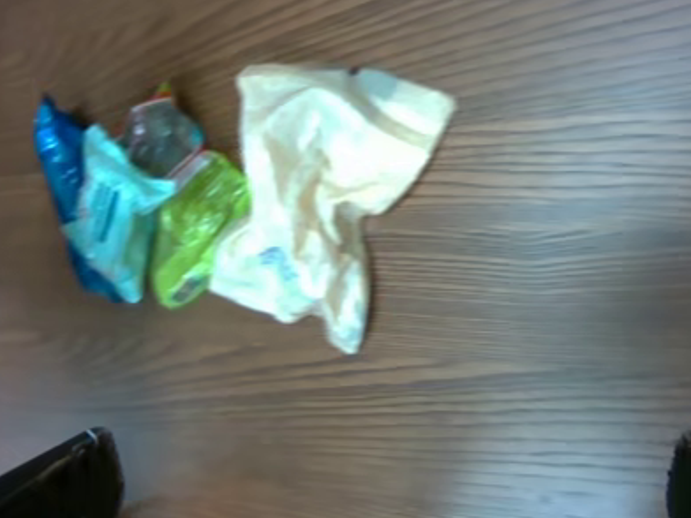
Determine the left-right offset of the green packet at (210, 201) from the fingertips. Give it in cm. Estimate: 14.6 cm left.
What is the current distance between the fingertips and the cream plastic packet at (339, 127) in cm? 32.5 cm from the fingertips.
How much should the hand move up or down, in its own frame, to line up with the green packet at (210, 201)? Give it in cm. Move 8.2 cm down.
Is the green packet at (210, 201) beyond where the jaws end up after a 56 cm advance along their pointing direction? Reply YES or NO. NO
